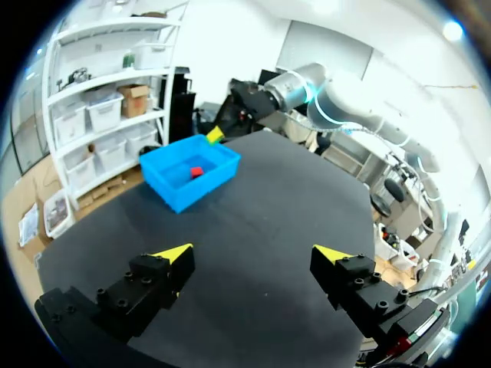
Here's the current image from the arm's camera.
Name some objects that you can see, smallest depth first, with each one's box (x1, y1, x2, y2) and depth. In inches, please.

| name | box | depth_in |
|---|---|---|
| red cube | [191, 166, 204, 179] | 15.9 |
| blue plastic bin | [140, 135, 241, 213] | 16.4 |
| brown cardboard box | [118, 84, 150, 118] | 35.6 |
| white plastic basket | [121, 123, 158, 159] | 48.8 |

